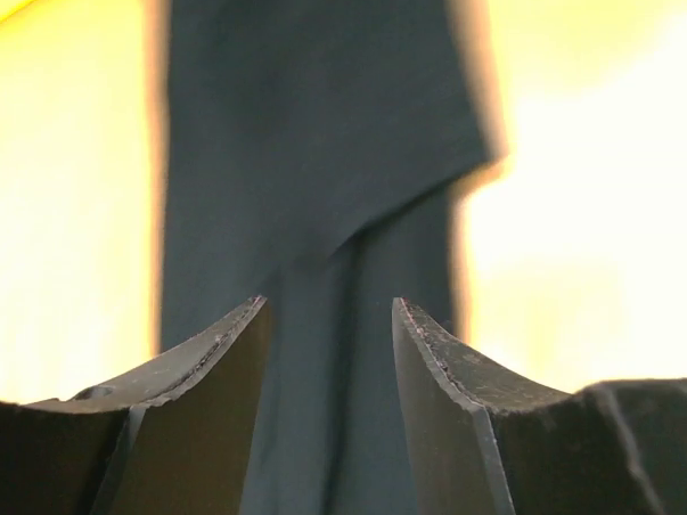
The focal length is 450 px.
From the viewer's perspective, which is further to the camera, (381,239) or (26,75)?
(26,75)

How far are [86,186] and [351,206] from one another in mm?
289

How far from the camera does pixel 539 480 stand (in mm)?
46

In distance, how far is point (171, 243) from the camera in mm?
377

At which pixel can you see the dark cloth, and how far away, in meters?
(322,115), 0.320 meters

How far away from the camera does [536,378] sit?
0.817ft

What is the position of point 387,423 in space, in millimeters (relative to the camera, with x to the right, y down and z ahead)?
(28, 105, 281)

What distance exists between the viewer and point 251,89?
353 millimetres

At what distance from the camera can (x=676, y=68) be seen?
23.3 cm

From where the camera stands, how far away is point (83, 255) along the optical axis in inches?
16.74

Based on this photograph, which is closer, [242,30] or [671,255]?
[671,255]

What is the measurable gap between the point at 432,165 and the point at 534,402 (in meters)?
0.231

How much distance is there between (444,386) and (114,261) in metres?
0.400

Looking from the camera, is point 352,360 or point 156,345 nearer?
point 352,360

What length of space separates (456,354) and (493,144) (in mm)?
207

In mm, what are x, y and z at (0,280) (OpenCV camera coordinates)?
(-371, 25, 480)

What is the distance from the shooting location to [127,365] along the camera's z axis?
1.274ft

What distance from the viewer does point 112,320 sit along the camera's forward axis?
0.401m
